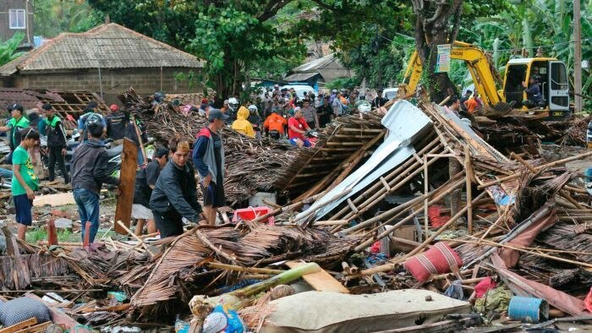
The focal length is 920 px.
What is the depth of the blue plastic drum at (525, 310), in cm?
771.1
